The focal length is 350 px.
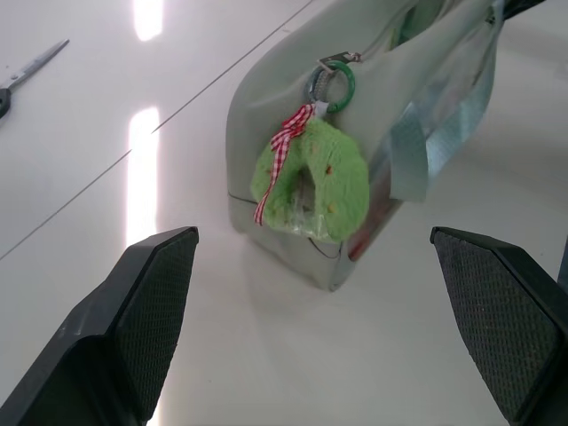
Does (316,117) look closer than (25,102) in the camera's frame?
Yes

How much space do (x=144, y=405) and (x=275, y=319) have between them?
190 mm

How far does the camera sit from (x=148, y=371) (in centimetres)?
6.9

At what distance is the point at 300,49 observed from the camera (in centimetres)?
18.4

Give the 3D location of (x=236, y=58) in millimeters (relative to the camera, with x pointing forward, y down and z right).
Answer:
(432, -193, -60)

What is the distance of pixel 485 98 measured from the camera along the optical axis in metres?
0.196

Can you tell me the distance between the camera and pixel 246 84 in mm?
185

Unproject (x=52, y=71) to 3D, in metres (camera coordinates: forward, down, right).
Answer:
(0.421, -0.174, -0.284)

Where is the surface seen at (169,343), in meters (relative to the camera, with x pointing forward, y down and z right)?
(0.078, 0.029, -0.026)

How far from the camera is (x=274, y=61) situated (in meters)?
0.183

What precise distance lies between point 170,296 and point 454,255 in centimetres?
7.2

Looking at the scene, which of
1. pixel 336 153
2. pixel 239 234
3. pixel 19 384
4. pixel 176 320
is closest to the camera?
pixel 19 384

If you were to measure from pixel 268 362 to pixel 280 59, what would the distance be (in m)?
0.190

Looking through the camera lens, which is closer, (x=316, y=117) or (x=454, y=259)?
(x=454, y=259)

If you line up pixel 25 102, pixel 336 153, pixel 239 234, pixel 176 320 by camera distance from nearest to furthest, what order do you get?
1. pixel 176 320
2. pixel 336 153
3. pixel 239 234
4. pixel 25 102

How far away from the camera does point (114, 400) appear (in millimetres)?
64

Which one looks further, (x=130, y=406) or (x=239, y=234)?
(x=239, y=234)

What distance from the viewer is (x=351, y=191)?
148 millimetres

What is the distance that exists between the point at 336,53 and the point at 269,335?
186 mm

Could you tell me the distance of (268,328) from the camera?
248mm

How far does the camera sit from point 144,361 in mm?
68

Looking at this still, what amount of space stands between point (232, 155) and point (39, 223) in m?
0.216

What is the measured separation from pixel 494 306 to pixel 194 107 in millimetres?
364
